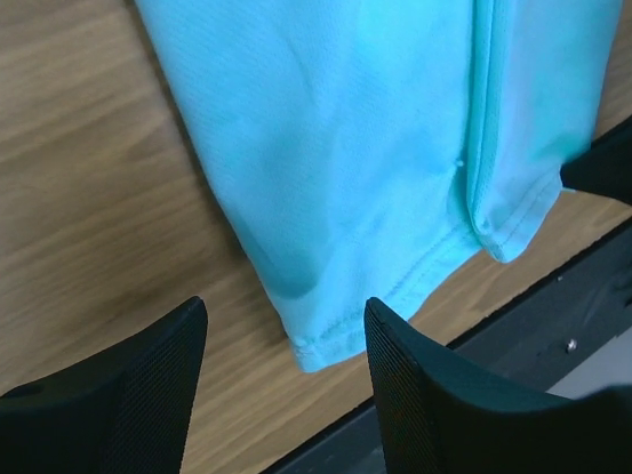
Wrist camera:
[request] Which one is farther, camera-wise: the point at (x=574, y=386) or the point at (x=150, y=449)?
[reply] the point at (x=574, y=386)
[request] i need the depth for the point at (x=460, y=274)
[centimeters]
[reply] 24.8 centimeters
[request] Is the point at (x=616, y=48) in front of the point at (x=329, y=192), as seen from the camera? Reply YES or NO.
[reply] NO
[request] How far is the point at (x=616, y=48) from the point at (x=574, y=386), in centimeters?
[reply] 30.0 centimeters
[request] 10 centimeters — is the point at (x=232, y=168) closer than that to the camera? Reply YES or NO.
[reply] NO
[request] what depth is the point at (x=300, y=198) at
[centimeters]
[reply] 15.7 centimeters
